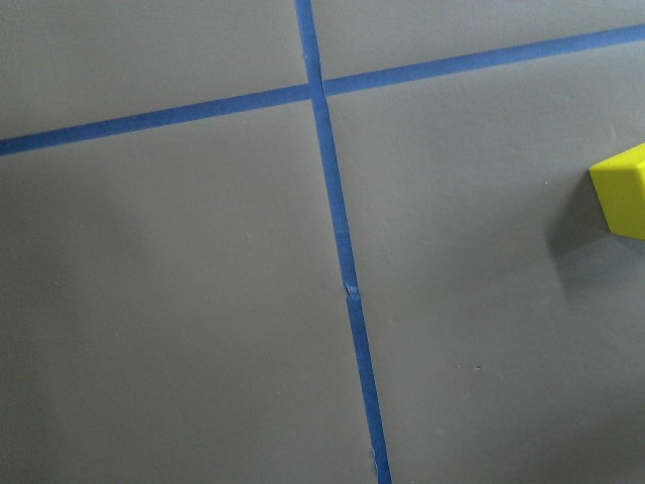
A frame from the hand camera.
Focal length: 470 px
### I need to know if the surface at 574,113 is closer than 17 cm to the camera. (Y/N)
N

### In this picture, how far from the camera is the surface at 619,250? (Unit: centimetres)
31.6

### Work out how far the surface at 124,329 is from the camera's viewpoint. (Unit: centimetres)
31.7

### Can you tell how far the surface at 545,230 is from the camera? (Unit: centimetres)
31.4

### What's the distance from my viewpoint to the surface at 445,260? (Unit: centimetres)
31.5

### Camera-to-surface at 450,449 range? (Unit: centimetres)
33.2

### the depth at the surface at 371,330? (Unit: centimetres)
32.0

